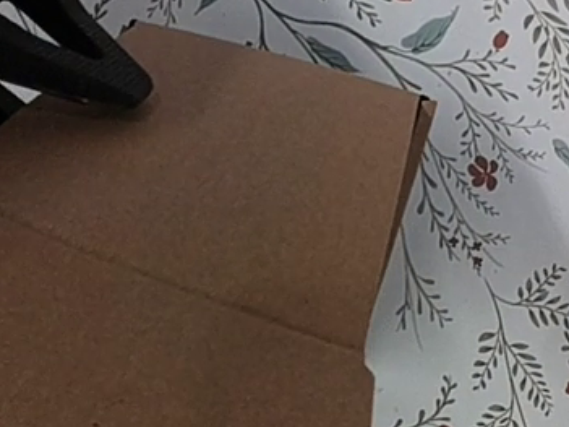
(1) From where the camera sits, does the spot at pixel [122, 181] lie nearer than the spot at pixel [547, 20]?
Solution: Yes
(2) How far into the scene is the spot at pixel [543, 99], counting from the camera?
Solution: Depth: 22.0 centimetres.
(3) Checking: how far is the spot at pixel [547, 122] from my camera right now?
Solution: It's about 21.9 centimetres away.
